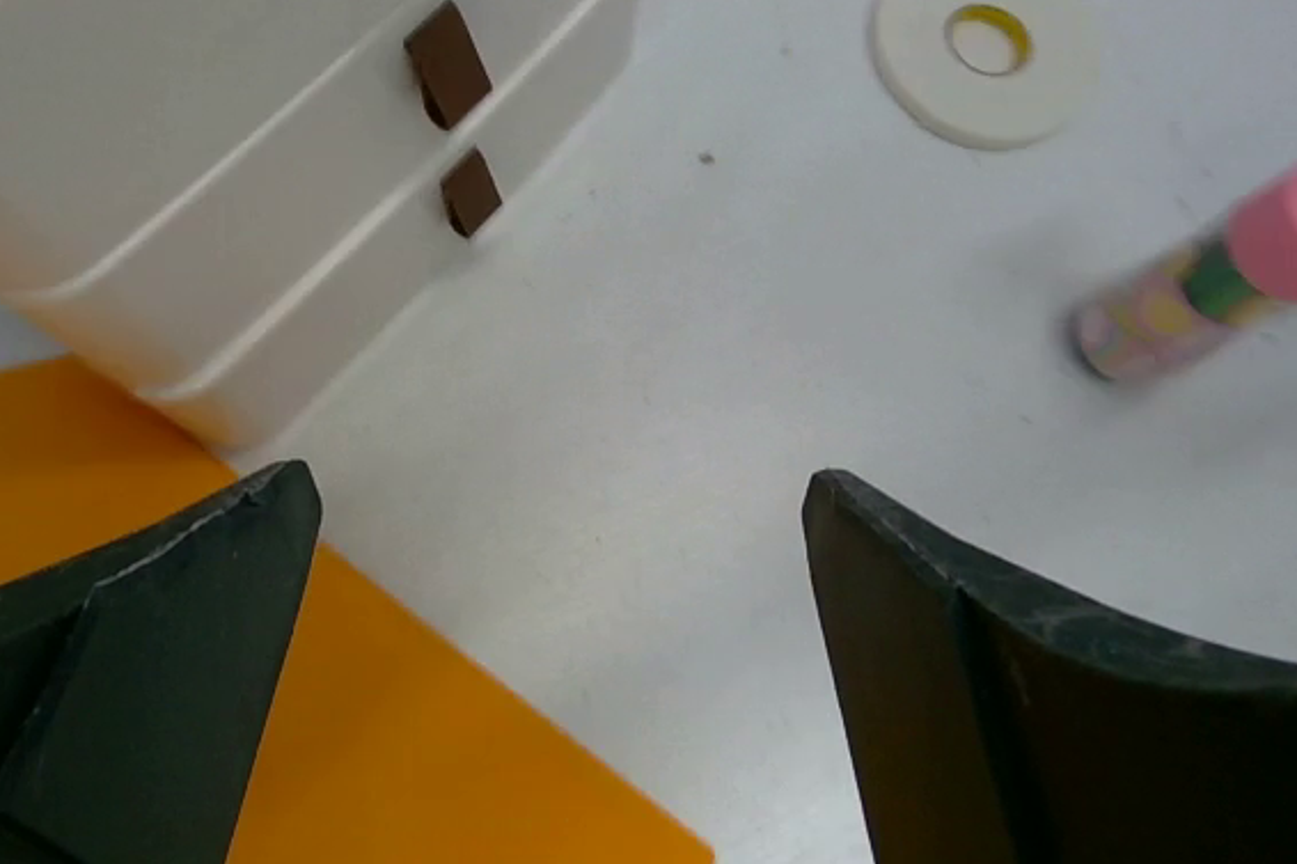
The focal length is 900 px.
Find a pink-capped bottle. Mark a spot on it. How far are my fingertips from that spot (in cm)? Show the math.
Where the fingertips would meet: at (555, 488), depth ≈ 14.9 cm
Pink-capped bottle: at (1270, 257), depth ≈ 29.4 cm
Ahead = object depth − fingertip depth = 29.4 − 14.9 = 14.5 cm
Right of the fingertips ≈ 23.1 cm
Down from the fingertips ≈ -5.9 cm
Straight-line distance = √(ahead² + right² + down²) = √(14.5² + 23.1² + (-5.9)²) = 27.9 cm
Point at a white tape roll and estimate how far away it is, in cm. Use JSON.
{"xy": [1009, 108], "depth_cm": 42.5}
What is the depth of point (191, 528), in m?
0.112
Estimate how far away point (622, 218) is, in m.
0.403
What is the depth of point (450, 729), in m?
0.315
